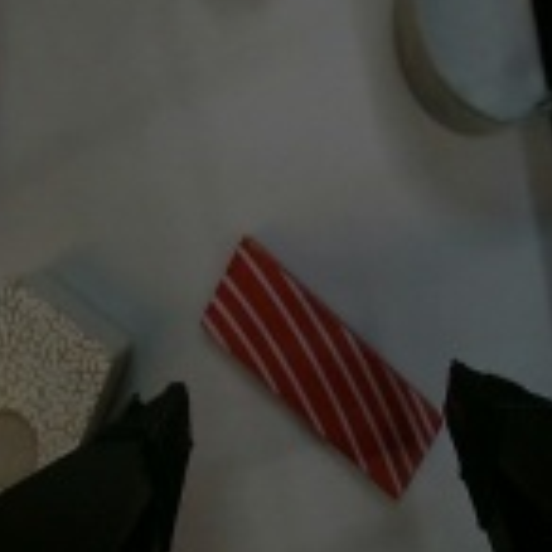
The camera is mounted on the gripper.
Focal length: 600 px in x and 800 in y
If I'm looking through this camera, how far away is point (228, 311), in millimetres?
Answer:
182 mm
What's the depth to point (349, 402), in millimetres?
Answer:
181 mm
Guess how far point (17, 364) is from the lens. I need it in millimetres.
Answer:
177 mm
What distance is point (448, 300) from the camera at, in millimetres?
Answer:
190 mm
